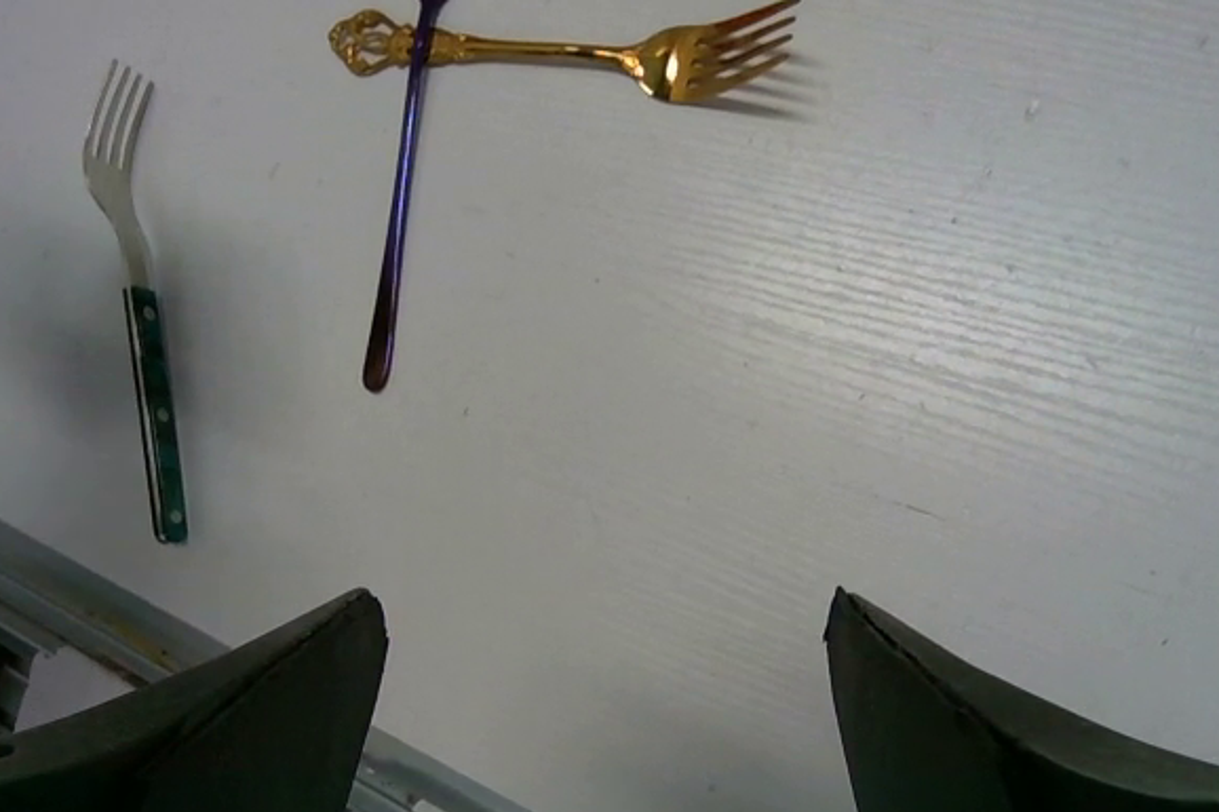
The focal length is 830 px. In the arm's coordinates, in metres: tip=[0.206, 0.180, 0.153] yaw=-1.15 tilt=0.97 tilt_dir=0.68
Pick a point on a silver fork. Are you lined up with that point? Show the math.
Silver fork: pixel (121, 106)
Spot straight below the gripper: (767, 581)
Gap right in the image ≈ -0.302 m
Gap up in the image ≈ 0.217 m
Image right, in the arm's axes = (cos(yaw), sin(yaw)) = (cos(-1.15), sin(-1.15)) = (0.408, -0.913)
Image up, in the arm's axes = (-sin(yaw), cos(yaw)) = (0.913, 0.408)
Move = gap right × image right + gap up × image up = -0.302 × (0.408, -0.913) + 0.217 × (0.913, 0.408) = (0.075, 0.364) m
Target = tip + move = (0.206, 0.180) + (0.075, 0.364) = (0.281, 0.544) m
Distance to move = √(0.075² + 0.364²) = 0.372 m
Lined up (within 0.02 m)? 0.372 ≥ 0.02, so no
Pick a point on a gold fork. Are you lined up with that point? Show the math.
Gold fork: pixel (688, 62)
Spot straight below the gripper: (767, 581)
Gap right in the image ≈ -0.024 m
Gap up in the image ≈ 0.181 m
Image right, in the arm's axes = (cos(yaw), sin(yaw)) = (cos(-1.15), sin(-1.15)) = (0.408, -0.913)
Image up, in the arm's axes = (-sin(yaw), cos(yaw)) = (0.913, 0.408)
Move = gap right × image right + gap up × image up = -0.024 × (0.408, -0.913) + 0.181 × (0.913, 0.408) = (0.155, 0.096) m
Target = tip + move = (0.206, 0.180) + (0.155, 0.096) = (0.361, 0.276) m
Distance to move = √(0.155² + 0.096²) = 0.182 m
Lined up (within 0.02 m)? 0.182 ≥ 0.02, so no
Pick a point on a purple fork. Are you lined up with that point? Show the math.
Purple fork: pixel (378, 359)
Spot straight below the gripper: (767, 581)
Gap right in the image ≈ -0.157 m
Gap up in the image ≈ 0.087 m
Image right, in the arm's axes = (cos(yaw), sin(yaw)) = (cos(-1.15), sin(-1.15)) = (0.408, -0.913)
Image up, in the arm's axes = (-sin(yaw), cos(yaw)) = (0.913, 0.408)
Move = gap right × image right + gap up × image up = -0.157 × (0.408, -0.913) + 0.087 × (0.913, 0.408) = (0.015, 0.179) m
Target = tip + move = (0.206, 0.180) + (0.015, 0.179) = (0.221, 0.359) m
Distance to move = √(0.015² + 0.179²) = 0.180 m
Lined up (within 0.02 m)? 0.180 ≥ 0.02, so no
